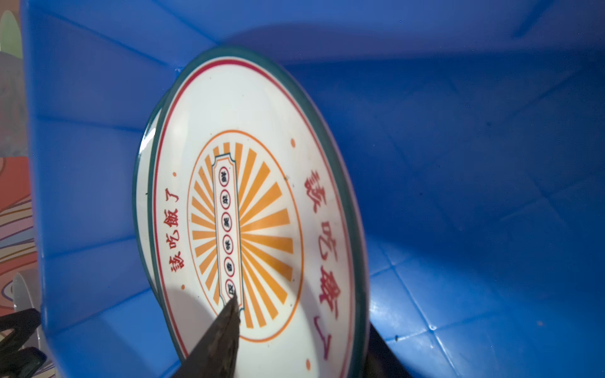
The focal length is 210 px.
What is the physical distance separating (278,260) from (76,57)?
186 mm

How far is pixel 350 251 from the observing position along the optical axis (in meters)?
0.061

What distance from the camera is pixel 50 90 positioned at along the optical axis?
0.454ft

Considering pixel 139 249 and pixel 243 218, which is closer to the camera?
pixel 243 218

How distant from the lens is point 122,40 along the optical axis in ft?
0.505

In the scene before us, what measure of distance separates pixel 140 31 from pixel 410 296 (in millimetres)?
226

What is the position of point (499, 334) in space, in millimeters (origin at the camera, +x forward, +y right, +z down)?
(102, 100, 66)

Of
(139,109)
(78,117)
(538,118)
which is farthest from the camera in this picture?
(139,109)

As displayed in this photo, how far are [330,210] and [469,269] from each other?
3.54 inches

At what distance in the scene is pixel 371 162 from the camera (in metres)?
0.124

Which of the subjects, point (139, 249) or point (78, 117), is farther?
point (139, 249)

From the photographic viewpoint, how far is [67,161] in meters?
0.152

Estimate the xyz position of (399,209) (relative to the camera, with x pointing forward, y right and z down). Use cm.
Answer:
(11.8, 6.1, 1.1)

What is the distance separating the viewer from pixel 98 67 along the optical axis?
0.503 feet

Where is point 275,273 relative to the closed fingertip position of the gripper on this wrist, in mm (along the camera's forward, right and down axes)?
(14, -7, -9)

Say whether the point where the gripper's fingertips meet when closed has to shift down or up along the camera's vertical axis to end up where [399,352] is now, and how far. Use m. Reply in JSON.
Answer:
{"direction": "down", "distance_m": 0.040}

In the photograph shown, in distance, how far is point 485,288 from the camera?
103 mm

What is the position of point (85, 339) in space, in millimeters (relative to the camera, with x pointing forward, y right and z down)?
(166, -161, 112)

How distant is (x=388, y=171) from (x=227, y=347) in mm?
108

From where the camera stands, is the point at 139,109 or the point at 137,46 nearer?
the point at 137,46

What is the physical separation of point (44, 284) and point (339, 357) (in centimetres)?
21.7

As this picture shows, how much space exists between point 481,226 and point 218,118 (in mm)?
146

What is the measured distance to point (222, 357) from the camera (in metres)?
0.066

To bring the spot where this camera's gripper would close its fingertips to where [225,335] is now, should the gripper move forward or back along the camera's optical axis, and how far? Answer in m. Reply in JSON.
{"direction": "back", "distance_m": 0.024}

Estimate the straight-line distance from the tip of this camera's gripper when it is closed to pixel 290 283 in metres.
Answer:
0.010

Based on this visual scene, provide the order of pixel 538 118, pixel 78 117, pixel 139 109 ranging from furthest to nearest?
pixel 139 109
pixel 78 117
pixel 538 118

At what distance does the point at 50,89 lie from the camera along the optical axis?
0.453ft
